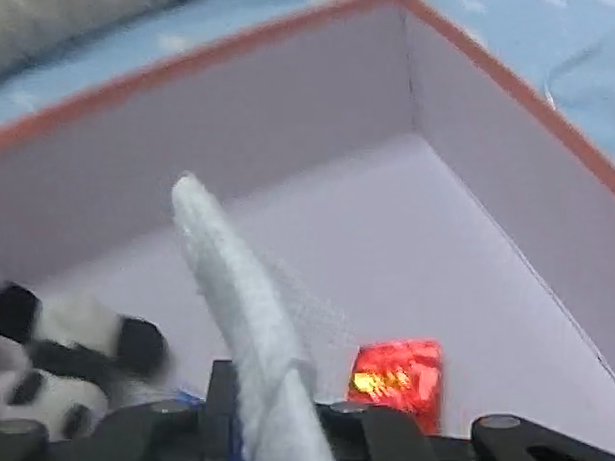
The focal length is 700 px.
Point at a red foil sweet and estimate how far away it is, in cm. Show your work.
Pixel: (396, 372)
Opposite edges: (349, 382), (440, 387)
Size in the image = √((440 − 349)² + (387 − 382)²) = 91 px
Actual size ≈ 4.5 cm
Depth = focal length × actual size ÷ size in the image = 700 × 4.5 ÷ 91 = 34.6 cm
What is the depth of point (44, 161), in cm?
40.2
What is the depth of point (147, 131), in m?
0.416
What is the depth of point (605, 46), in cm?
50.6
